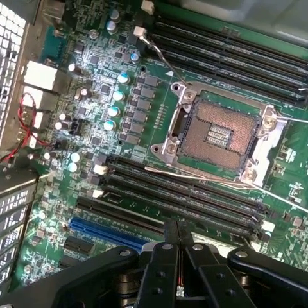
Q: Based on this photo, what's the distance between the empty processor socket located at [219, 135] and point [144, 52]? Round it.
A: 9 cm
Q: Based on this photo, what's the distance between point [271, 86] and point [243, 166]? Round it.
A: 7 cm
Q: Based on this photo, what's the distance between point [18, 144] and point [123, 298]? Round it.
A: 17 cm
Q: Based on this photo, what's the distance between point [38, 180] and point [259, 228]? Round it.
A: 20 cm
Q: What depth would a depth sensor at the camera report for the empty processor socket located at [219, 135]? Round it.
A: 22 cm
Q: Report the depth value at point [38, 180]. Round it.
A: 24 cm
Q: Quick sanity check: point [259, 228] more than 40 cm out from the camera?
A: No
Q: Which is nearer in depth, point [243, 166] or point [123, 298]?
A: Point [123, 298]
